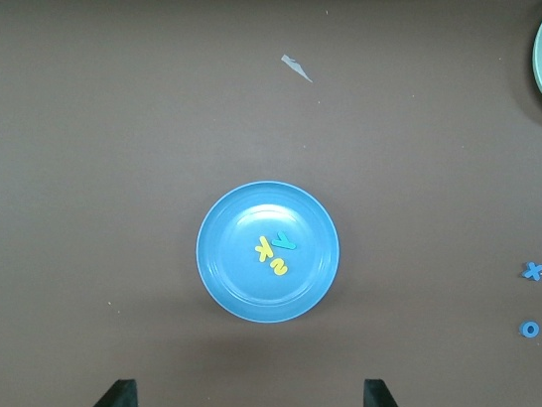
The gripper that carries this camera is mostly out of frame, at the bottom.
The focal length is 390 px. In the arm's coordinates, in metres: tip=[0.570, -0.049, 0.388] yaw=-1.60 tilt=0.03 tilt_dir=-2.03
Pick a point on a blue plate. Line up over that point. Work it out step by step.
Blue plate: at (233, 274)
Spot straight below the gripper: (262, 259)
Gap right in the picture ≈ -0.041 m
Gap up in the picture ≈ -0.019 m
Picture right, in the arm's axes = (cos(yaw), sin(yaw)) = (cos(-1.60), sin(-1.60)) = (-0.029, -1.000)
Picture up, in the arm's axes = (-sin(yaw), cos(yaw)) = (1.000, -0.029)
Move = gap right · picture right + gap up · picture up = -0.041 · (-0.029, -1.000) + (-0.019) · (1.000, -0.029) = (-0.018, 0.042) m
Target = tip + move = (0.570, -0.049) + (-0.018, 0.042) = (0.552, -0.007) m
Length of the move = √((-0.018)² + 0.042²) = 0.046 m
Lined up already (within 0.02 m)? 0.046 ≥ 0.02, so no
